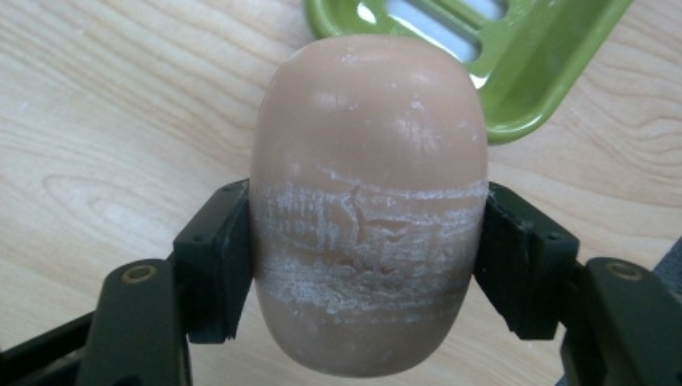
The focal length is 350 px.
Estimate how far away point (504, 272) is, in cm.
7.8
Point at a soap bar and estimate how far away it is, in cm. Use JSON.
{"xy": [367, 187], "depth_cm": 6.7}
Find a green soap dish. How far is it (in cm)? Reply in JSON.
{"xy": [525, 44], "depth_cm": 13.7}
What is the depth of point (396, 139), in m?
0.066
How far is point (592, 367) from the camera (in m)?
0.061
